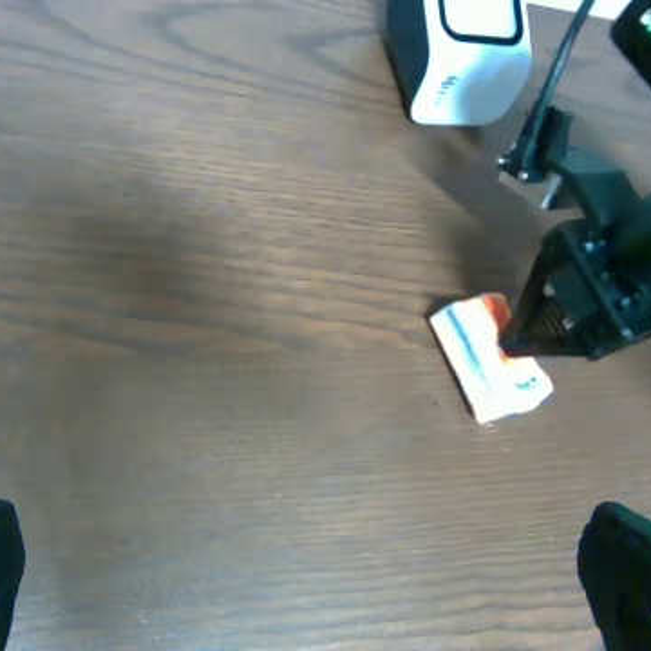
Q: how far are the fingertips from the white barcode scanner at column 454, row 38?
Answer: 40.0 centimeters from the fingertips.
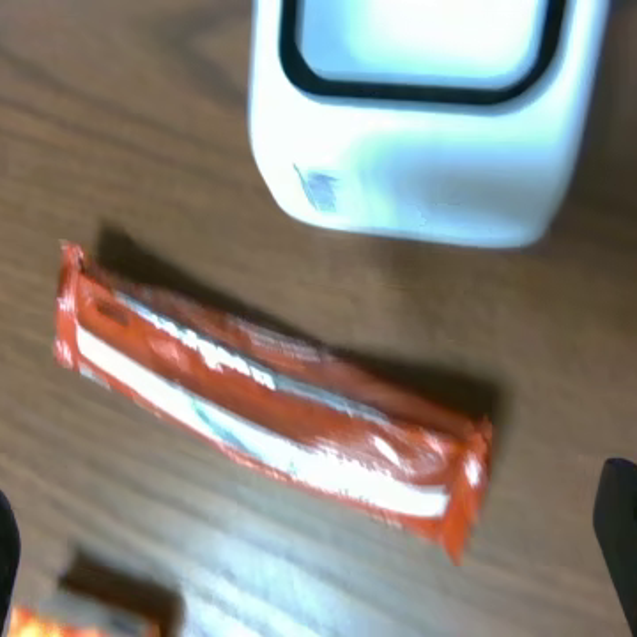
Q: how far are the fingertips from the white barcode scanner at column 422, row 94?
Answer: 10.7 centimeters from the fingertips.
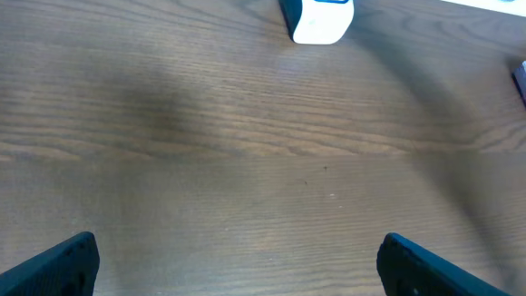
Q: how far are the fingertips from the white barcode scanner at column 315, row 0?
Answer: 40.1 centimeters from the fingertips.
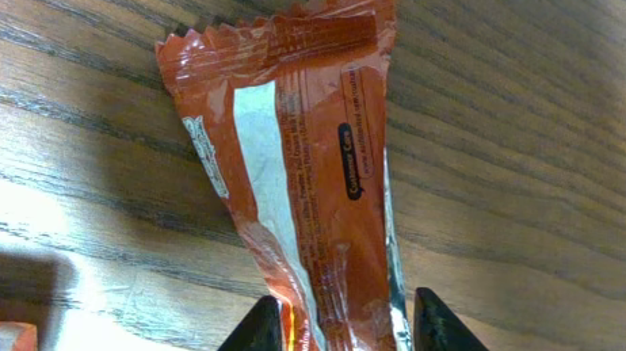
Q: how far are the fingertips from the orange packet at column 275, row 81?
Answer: 5.4 centimeters from the fingertips.
